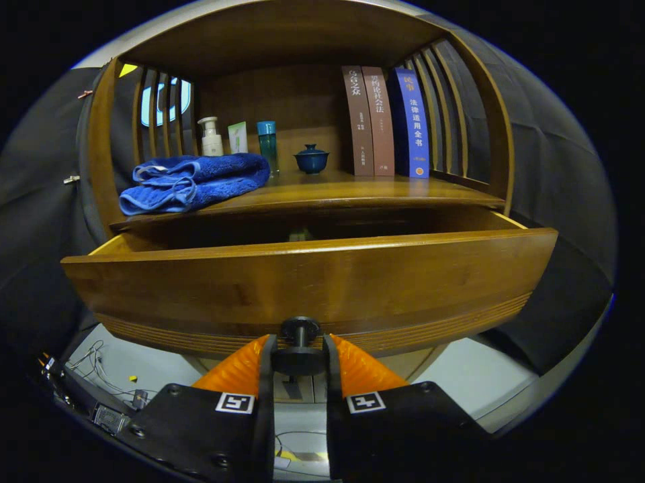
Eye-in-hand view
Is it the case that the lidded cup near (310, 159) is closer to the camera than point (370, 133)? no
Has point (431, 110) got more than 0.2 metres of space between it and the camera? yes
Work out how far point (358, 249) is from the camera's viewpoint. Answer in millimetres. The depth is 123 millimetres.
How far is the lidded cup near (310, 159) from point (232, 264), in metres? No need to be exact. Somewhere around 0.33 metres.
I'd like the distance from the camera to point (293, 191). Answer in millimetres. Around 251 millimetres.
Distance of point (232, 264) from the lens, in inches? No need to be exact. 5 inches.
